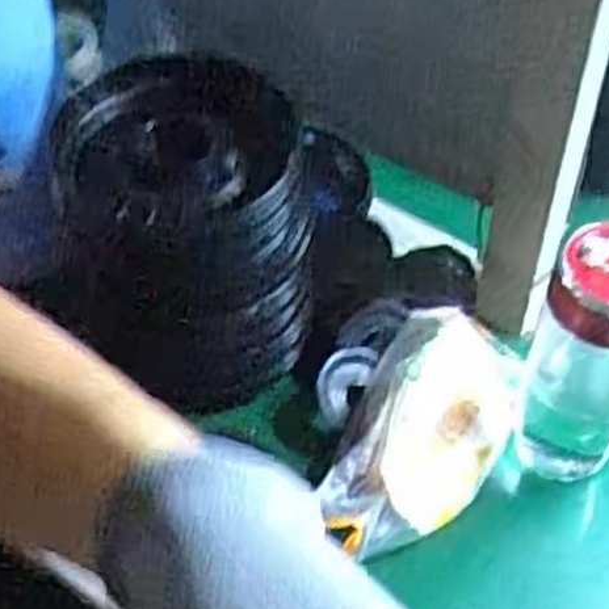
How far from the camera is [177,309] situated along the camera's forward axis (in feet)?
2.082

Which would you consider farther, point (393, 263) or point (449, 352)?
point (393, 263)

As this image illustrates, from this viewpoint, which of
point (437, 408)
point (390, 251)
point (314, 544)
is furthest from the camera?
point (390, 251)

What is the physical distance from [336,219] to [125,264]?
22.9 cm

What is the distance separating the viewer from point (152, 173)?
0.572m

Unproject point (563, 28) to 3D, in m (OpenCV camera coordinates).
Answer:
(0.167, -0.177, 0.665)

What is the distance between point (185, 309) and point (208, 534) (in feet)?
1.386

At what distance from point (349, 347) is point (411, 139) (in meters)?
0.217

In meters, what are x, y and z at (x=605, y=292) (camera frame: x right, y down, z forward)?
(0.159, -0.007, 0.538)

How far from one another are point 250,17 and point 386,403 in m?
0.262

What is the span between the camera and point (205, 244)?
1.911 feet

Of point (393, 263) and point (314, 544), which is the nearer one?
point (314, 544)

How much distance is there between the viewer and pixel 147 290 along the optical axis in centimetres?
62.4

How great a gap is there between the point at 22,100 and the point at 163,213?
10.5cm

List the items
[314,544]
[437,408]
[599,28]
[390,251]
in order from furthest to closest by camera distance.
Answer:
[390,251], [437,408], [599,28], [314,544]

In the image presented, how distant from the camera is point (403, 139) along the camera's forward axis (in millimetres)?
818

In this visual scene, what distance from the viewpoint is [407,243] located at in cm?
77.7

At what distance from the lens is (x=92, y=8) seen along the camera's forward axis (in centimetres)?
76.6

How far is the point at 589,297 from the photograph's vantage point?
0.542m

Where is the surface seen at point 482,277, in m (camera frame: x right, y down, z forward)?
(0.124, -0.019, 0.710)

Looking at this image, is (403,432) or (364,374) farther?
(364,374)

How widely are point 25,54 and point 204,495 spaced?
16.15 inches

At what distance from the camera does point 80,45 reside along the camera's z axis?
0.879 meters
